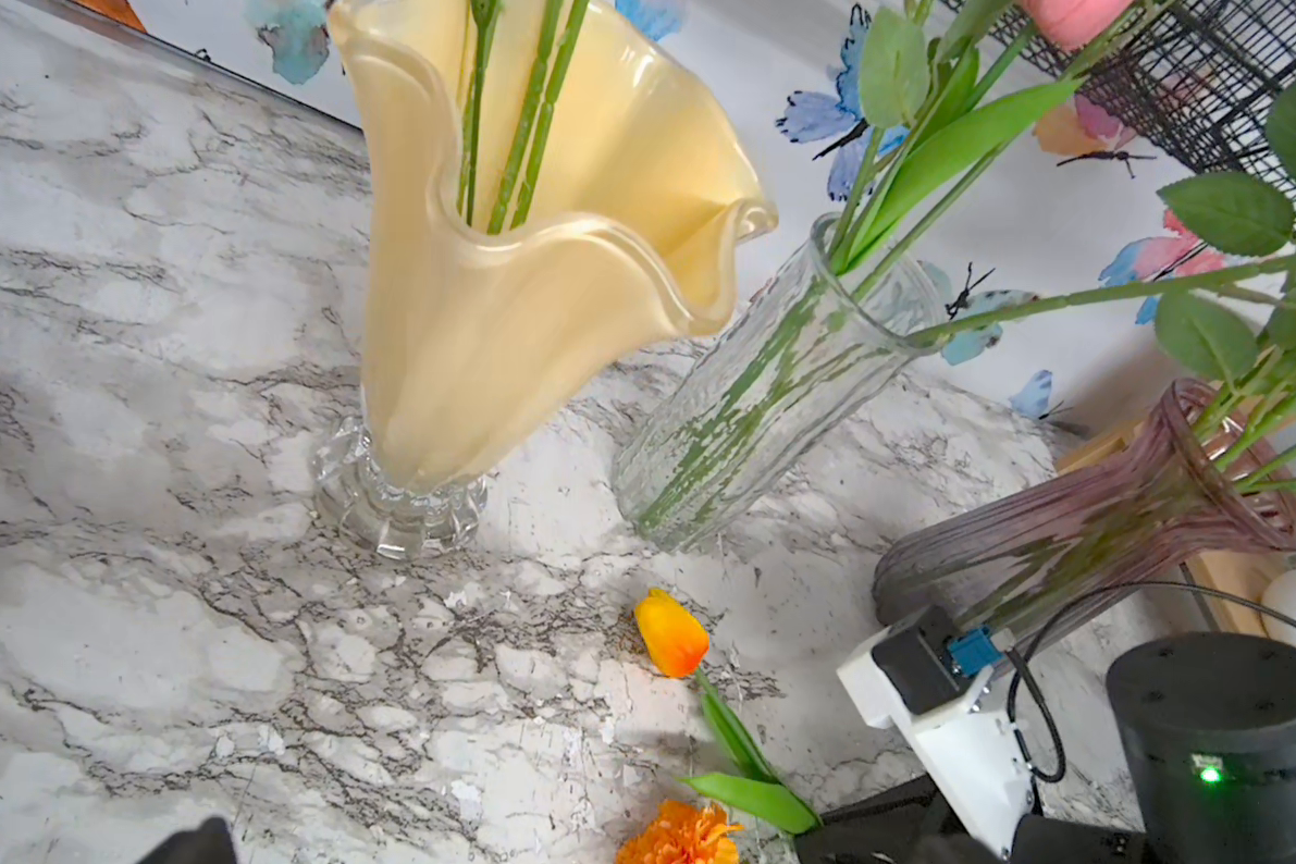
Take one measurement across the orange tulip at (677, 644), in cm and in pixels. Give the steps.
Real size ≈ 4.4 cm
Edges: (639, 604), (698, 666)
Apparent size = √((698 - 639)² + (666 - 604)²) = 86 px
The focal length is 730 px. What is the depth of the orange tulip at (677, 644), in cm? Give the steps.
Depth = focal length · real size / apparent size = 730 · 4.4 / 86 = 37.3 cm
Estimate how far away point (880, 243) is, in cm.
31.7
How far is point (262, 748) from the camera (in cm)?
30.3
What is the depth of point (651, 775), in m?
0.374
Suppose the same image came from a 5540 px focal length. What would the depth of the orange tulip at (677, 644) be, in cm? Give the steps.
Depth = focal length · real size / apparent size = 5540 · 4.4 / 86 = 283.4 cm
